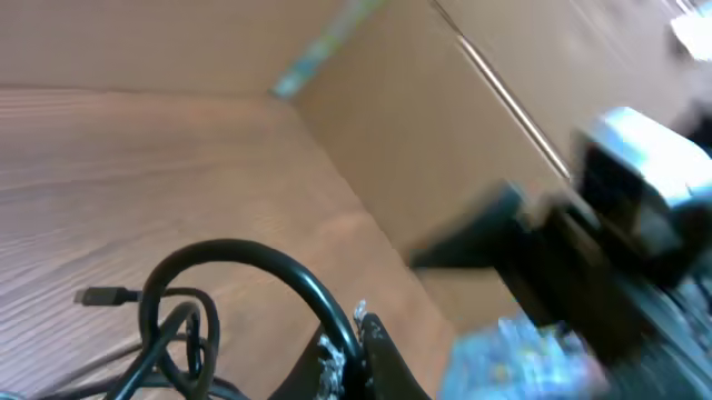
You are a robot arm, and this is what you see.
Between the brown cardboard wall at column 446, row 111 and the spot at column 111, row 330, the one that comes first in depth is the spot at column 111, row 330.
The camera depth at the spot at column 302, row 317 is 61.4 cm.
The z-distance from the camera to the spot at column 355, row 32 is 88.0 cm.
The range from the camera to the spot at column 511, row 323 is 90.5 cm.
The spot at column 658, row 286 appears at a camera distance of 17.2 cm.
Relative to the camera, the spot at column 21, row 248 sits at a depth of 39.1 cm.
The camera depth at the spot at column 287, row 272 is 8.3 cm.
The actual distance between the spot at column 658, row 286 and the brown cardboard wall at column 446, row 111 is close to 70.5 cm.
